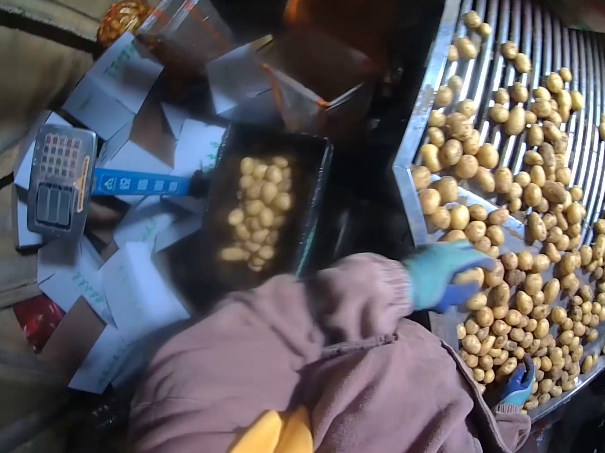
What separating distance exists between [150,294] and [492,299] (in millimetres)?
1137

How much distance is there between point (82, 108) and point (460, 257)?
4.318ft

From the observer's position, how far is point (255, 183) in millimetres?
698

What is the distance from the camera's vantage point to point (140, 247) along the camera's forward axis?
3.270 feet

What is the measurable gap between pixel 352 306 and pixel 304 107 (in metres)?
0.608

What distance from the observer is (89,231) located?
3.118ft

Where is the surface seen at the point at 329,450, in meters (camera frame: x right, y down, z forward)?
(0.019, 0.149, 0.132)

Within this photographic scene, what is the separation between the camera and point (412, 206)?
0.392 metres

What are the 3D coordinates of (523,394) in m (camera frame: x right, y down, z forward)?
(0.432, 0.323, 0.307)

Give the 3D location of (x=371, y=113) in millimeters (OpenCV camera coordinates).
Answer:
(221, -361, 783)

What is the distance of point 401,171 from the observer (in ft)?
1.297

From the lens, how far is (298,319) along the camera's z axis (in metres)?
0.297

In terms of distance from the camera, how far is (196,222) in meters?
1.098

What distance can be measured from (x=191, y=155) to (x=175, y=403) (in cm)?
104.9

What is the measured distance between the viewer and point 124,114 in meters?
0.803

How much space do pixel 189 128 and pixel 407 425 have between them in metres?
1.232

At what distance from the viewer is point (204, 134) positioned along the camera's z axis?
3.441 feet

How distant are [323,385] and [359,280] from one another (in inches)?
4.73
